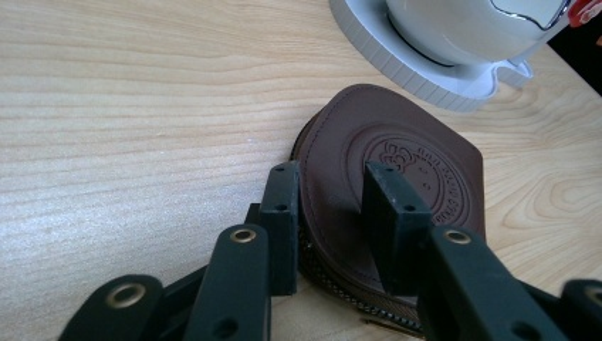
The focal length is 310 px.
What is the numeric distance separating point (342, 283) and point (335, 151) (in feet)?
0.177

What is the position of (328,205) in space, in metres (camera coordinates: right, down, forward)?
(0.009, 0.011, 0.101)

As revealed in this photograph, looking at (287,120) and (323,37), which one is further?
(323,37)

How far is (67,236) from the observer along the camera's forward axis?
0.090m

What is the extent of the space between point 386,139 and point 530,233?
5.00 inches

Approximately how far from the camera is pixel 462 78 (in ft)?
0.818

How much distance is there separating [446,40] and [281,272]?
20.9 centimetres

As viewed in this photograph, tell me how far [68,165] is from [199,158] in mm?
42

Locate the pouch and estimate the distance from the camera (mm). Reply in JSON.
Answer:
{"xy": [426, 152], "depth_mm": 162}

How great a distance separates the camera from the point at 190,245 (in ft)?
0.342

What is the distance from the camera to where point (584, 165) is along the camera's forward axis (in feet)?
0.982

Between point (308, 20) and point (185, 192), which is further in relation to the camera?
point (308, 20)

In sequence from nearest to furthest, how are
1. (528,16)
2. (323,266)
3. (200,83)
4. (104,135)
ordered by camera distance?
(323,266) → (104,135) → (200,83) → (528,16)

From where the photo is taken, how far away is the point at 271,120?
0.498 feet

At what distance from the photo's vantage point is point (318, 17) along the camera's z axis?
0.230 metres

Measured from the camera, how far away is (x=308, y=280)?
10.8cm

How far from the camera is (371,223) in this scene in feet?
0.306

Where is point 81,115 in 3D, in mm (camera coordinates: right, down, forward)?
(-80, -20, 111)
